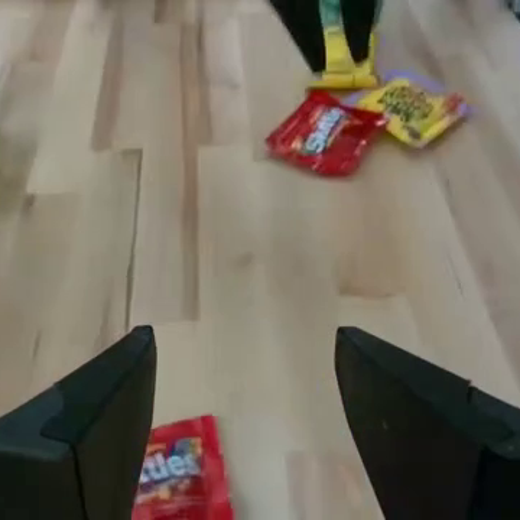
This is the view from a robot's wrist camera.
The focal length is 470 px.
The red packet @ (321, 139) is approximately 66 mm in width.
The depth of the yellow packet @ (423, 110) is 366 mm.
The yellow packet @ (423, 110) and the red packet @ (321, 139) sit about 89 mm from each other.
